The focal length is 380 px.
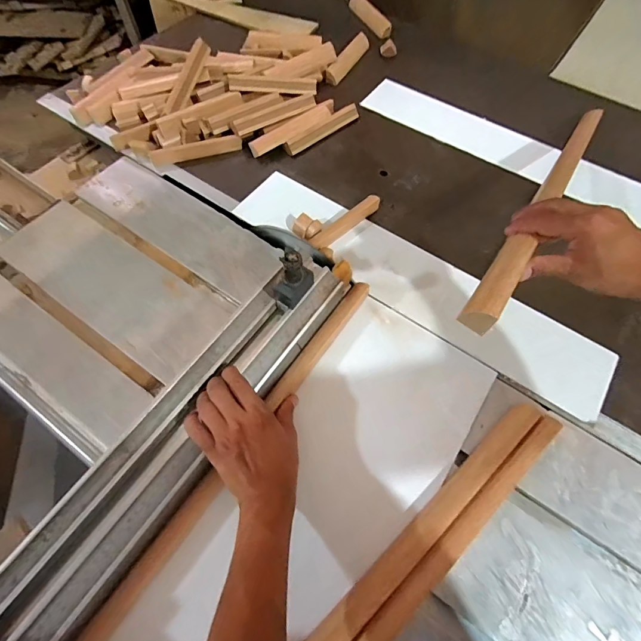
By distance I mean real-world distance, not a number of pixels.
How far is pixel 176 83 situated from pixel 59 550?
731 millimetres

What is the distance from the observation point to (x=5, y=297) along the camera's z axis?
0.54 meters

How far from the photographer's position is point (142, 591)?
15.08 inches

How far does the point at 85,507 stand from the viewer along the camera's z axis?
0.37 meters

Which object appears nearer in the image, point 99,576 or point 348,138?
point 99,576

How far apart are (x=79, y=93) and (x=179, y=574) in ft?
2.73

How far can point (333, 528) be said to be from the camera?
1.358 ft

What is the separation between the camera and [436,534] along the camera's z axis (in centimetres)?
39.9

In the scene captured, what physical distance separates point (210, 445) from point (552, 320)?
1.607ft

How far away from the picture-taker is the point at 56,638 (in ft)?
1.10

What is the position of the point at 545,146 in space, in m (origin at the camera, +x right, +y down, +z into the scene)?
(0.421, -0.326, 0.709)

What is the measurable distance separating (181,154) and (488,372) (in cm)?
62.0

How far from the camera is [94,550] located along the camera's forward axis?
1.163ft

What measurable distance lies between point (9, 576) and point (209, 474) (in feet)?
0.60

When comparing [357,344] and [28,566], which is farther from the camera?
[357,344]

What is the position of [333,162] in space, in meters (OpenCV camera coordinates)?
(0.024, -0.286, 0.681)

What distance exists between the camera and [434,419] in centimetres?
47.9

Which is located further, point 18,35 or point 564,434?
point 18,35

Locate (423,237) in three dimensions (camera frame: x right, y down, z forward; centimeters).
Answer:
(16.8, -13.6, 61.6)

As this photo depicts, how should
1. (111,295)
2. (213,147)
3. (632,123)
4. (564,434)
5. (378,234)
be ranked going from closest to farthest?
(564,434)
(111,295)
(378,234)
(213,147)
(632,123)

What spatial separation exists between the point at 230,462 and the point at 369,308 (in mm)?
275

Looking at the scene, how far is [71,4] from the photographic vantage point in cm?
171.6

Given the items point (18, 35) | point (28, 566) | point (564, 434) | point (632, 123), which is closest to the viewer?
point (28, 566)
